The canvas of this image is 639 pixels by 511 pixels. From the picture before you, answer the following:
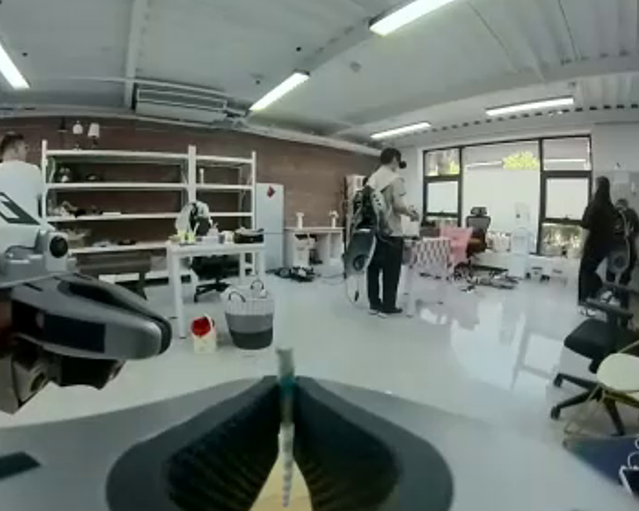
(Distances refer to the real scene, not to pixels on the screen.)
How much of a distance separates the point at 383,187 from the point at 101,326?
2634mm

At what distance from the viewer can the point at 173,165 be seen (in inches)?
157.40

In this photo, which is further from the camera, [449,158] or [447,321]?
[449,158]

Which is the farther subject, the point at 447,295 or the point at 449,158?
the point at 449,158

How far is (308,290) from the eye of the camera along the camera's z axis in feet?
12.977

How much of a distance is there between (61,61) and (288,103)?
3447 mm

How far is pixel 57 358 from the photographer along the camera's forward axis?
155 mm

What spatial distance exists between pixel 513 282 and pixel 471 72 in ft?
10.902

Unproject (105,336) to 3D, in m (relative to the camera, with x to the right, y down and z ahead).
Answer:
(-0.133, 0.052, 0.141)

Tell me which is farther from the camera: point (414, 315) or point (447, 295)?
point (447, 295)

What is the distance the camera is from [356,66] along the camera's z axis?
10.438 feet

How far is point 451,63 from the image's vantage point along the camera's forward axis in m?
2.919

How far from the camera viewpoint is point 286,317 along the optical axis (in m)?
2.922

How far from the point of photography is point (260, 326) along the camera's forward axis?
217.1cm

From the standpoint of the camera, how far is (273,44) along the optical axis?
8.647 feet

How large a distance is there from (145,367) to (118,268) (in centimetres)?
83.6

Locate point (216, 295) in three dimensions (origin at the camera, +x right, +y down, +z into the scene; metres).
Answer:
(-1.296, 0.524, 3.357)
